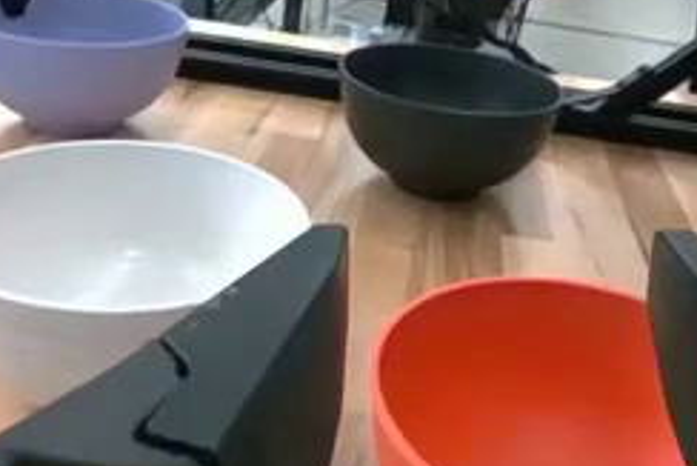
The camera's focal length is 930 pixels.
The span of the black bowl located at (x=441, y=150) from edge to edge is 12.8 centimetres.
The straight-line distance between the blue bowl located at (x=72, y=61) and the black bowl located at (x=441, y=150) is 23.8 centimetres.
